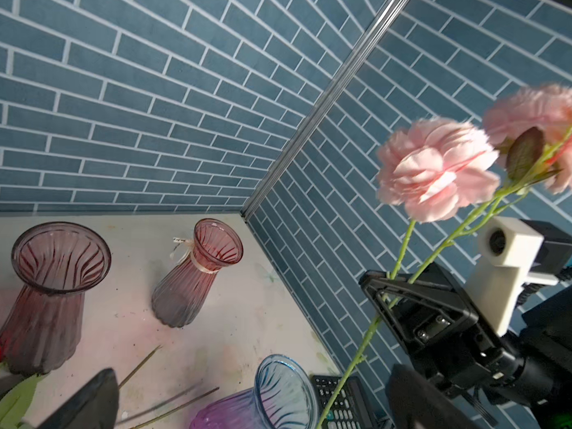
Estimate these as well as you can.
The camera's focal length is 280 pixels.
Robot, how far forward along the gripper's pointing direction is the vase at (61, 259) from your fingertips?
23.9 cm

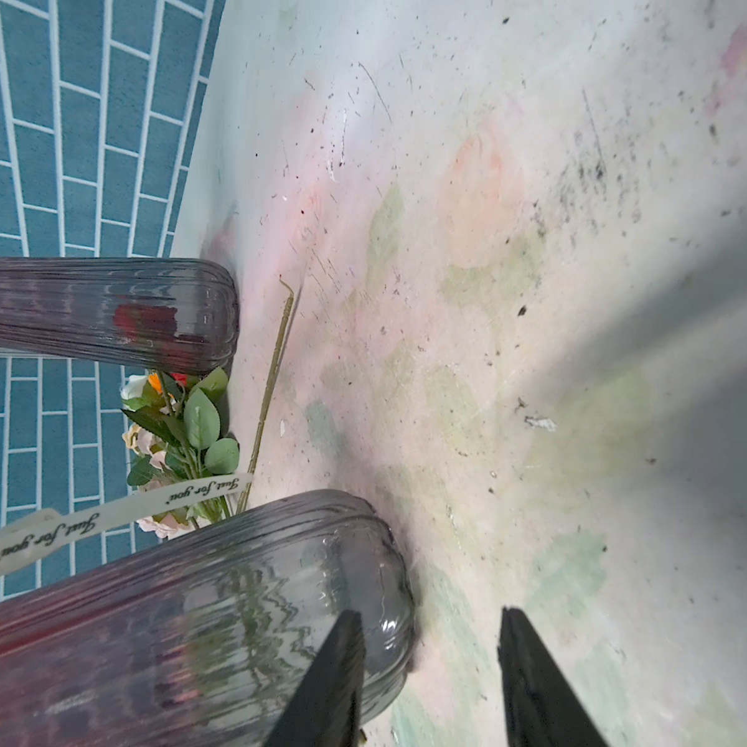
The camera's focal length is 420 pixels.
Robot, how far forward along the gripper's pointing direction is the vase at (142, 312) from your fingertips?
28.5 cm

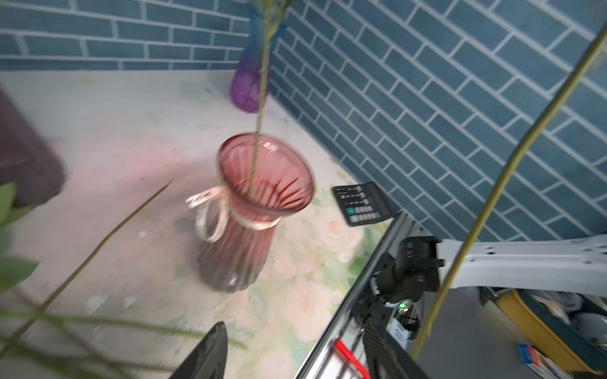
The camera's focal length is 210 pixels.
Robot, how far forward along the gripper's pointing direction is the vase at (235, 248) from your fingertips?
15.1 cm

